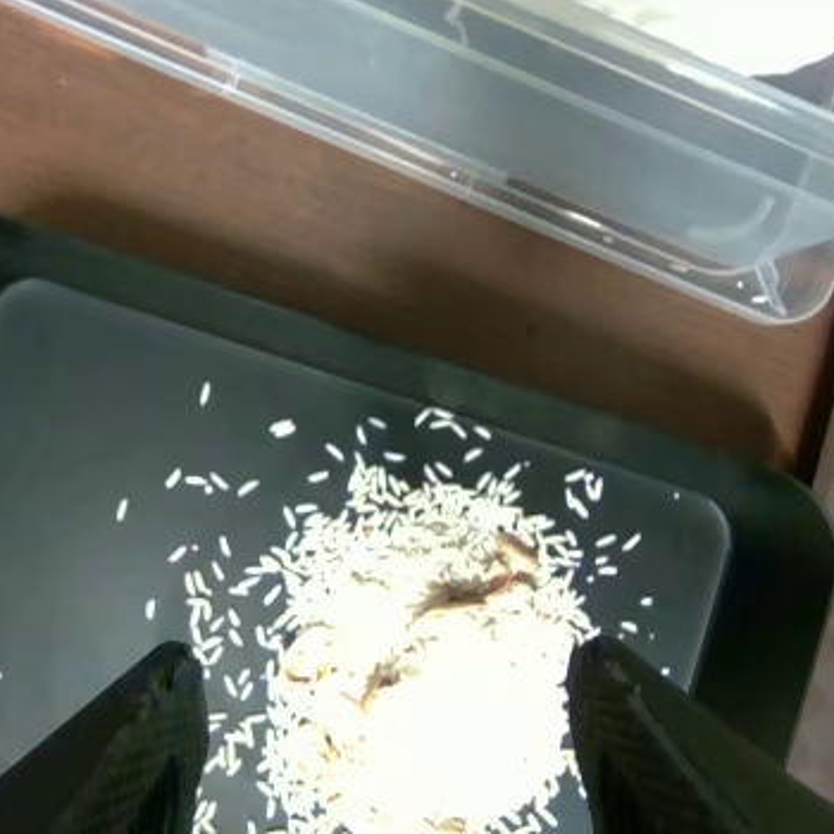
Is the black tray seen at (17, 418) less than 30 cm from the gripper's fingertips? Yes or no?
yes

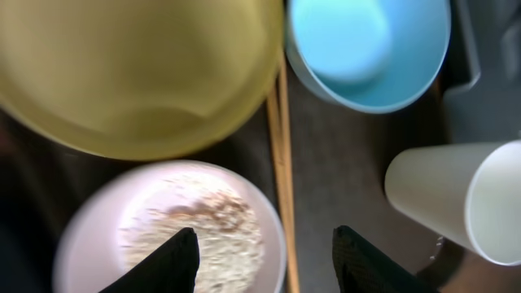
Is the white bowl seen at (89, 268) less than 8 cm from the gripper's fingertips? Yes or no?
no

